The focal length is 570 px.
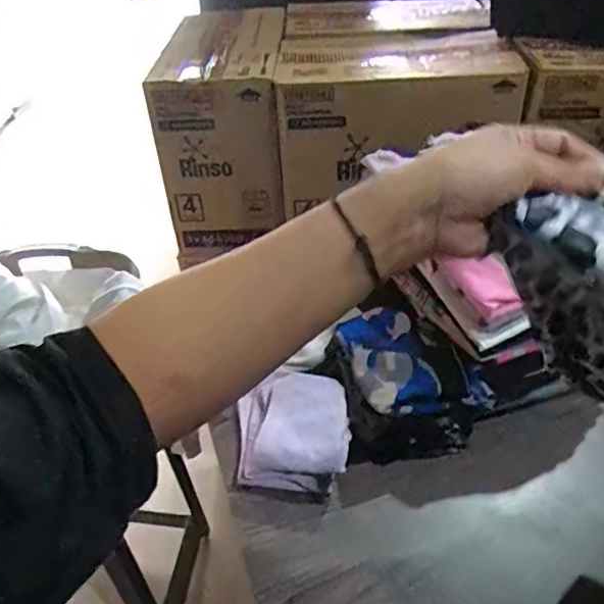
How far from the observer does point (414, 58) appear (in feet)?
3.227

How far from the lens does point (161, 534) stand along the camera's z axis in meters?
1.346

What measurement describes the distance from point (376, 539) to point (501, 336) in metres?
0.259

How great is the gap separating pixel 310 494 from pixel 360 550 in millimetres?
80

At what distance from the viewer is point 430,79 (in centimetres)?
89.5

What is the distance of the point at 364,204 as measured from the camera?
1.014 ft

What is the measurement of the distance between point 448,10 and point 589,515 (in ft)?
3.075

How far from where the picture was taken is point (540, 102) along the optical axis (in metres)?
0.892

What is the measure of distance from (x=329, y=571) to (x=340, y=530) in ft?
0.150

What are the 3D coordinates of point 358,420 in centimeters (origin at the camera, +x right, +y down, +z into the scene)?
(6.8, 14.3, 69.1)

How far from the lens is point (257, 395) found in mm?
729

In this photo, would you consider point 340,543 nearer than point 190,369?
No

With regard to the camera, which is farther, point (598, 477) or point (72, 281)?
point (72, 281)

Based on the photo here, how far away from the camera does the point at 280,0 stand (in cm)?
133.1

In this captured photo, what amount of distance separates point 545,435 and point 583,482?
0.067 meters

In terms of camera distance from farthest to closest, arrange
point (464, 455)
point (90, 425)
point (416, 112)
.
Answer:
point (416, 112)
point (464, 455)
point (90, 425)

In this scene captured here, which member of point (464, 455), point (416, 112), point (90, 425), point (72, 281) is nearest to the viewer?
point (90, 425)

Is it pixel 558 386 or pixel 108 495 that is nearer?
pixel 108 495

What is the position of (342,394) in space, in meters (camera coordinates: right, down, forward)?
(0.050, 0.114, 0.709)

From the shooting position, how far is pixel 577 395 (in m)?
0.739

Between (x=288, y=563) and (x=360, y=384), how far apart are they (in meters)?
0.211

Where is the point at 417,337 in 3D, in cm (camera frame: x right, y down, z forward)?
(14.5, 4.4, 71.7)

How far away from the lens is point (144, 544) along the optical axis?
4.365 ft
